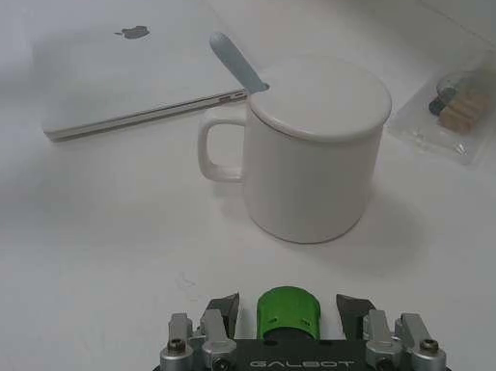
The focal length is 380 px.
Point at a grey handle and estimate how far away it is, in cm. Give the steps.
Pixel: (237, 63)
Edge pixels: (213, 35), (259, 92)
Apparent size = √((259 - 213)² + (92 - 35)²) = 73 px
Real size ≈ 3.9 cm
Depth = focal length × real size / apparent size = 380 × 3.9 / 73 = 20.3 cm
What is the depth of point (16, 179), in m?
0.30
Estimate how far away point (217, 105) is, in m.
0.37
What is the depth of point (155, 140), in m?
0.33
